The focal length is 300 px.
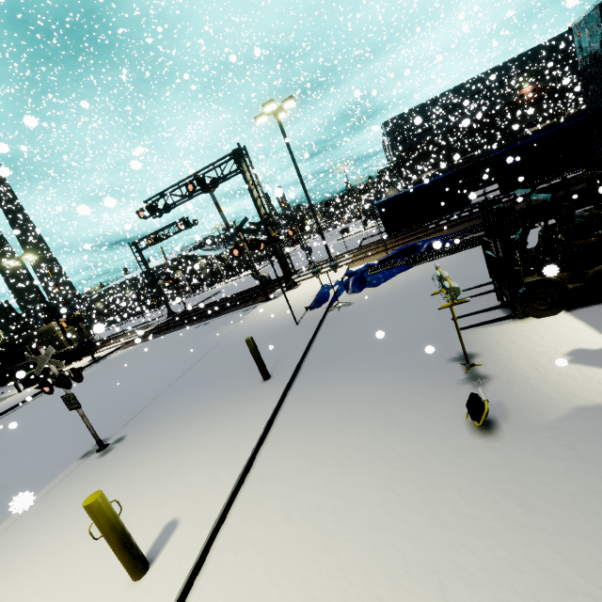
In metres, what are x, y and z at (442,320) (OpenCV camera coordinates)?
(3.39, 0.46, 7.21)

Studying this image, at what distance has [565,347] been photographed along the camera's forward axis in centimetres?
467

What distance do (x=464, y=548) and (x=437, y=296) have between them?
6951 mm

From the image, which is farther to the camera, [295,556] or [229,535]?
[229,535]

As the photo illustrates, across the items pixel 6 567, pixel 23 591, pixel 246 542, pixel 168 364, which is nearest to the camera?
pixel 246 542

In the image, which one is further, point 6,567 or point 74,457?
point 74,457

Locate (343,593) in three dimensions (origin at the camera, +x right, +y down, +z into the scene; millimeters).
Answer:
(392, 2674, 2756)

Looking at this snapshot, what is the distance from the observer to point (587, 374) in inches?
158

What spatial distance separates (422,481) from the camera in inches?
137

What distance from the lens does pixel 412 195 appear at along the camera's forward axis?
1579 centimetres

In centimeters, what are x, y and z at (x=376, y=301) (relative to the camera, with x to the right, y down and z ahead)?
(266, 2, 1056)

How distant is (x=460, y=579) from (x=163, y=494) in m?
4.32

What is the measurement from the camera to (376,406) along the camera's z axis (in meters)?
5.09

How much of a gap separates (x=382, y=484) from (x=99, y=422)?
10.4 metres

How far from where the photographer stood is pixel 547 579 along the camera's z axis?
231 centimetres

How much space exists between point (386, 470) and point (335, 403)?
192 cm

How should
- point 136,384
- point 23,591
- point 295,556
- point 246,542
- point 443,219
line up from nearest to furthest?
1. point 295,556
2. point 246,542
3. point 23,591
4. point 136,384
5. point 443,219

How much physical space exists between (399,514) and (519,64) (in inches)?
2519

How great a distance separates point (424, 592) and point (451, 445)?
165 centimetres

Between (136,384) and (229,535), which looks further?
(136,384)

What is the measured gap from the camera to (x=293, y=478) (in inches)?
169

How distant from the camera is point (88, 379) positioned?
18422 mm

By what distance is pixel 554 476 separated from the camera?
9.82 ft
